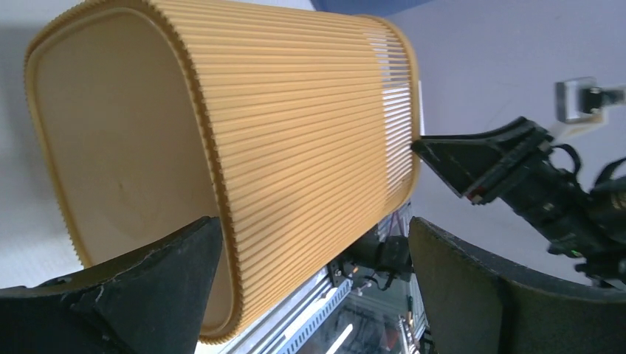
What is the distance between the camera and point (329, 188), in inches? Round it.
9 in
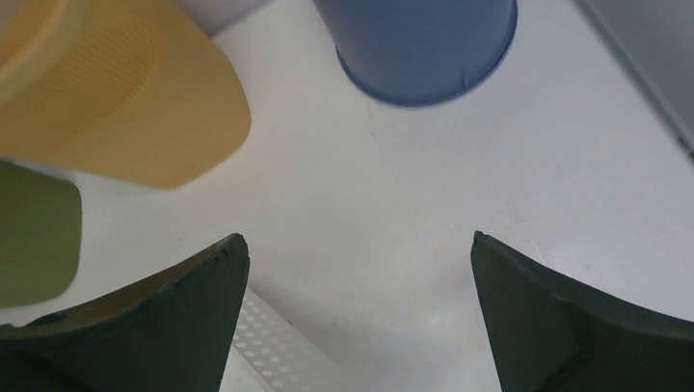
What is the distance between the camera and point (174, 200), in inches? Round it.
25 in
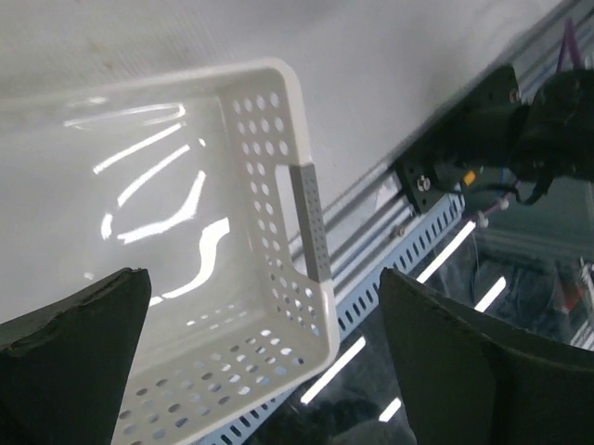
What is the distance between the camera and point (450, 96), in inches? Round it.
17 in
